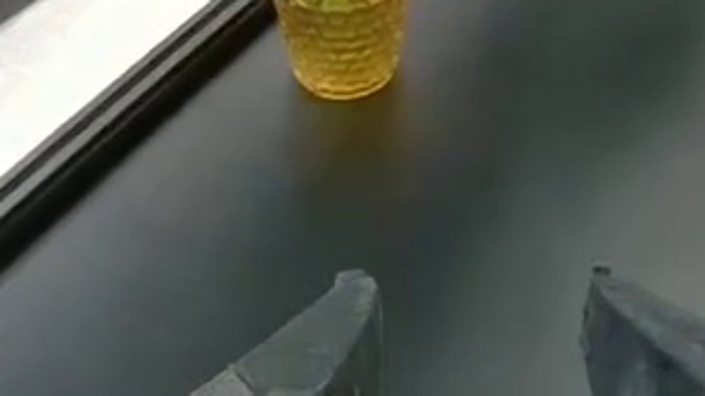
**How far back from the lens is the amber vase located at x=340, y=10? Answer in a sentence.**
Its depth is about 37.8 centimeters.

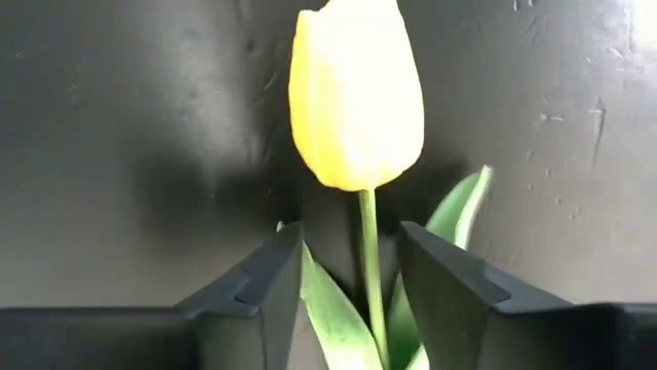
**How far back from the lens is the yellow tulip located at x=355, y=98? Answer in a sentence.**
Its depth is about 8.0 centimeters.

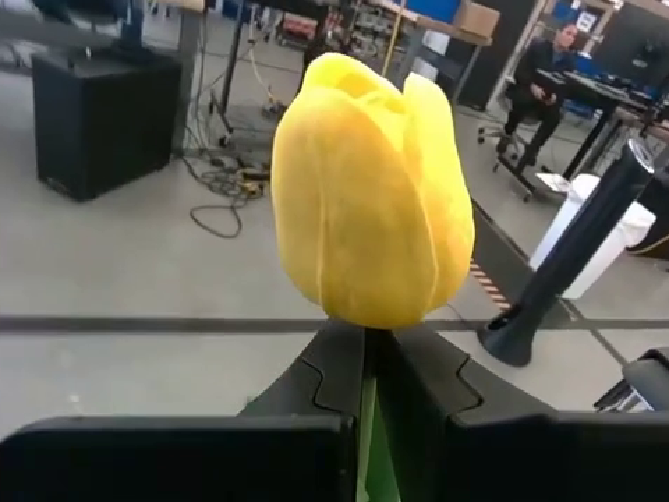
**How far back from the lens is the yellow tulip located at x=372, y=188? Answer in a sentence.**
Its depth is about 8.0 centimeters.

